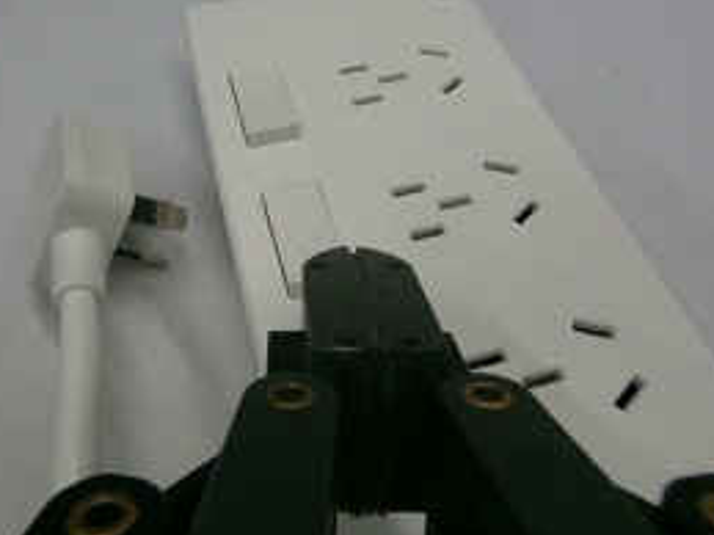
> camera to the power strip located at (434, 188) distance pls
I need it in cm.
I'd say 14.0 centimeters.
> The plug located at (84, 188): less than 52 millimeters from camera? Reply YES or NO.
NO
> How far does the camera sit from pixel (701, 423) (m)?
Its depth is about 0.113 meters.
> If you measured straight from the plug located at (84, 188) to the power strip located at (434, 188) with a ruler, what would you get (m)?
Around 0.077 meters, point to point.
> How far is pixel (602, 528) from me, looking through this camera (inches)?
Roughly 2.1 inches from the viewpoint.
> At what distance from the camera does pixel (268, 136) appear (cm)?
Close to 14.5 centimeters.
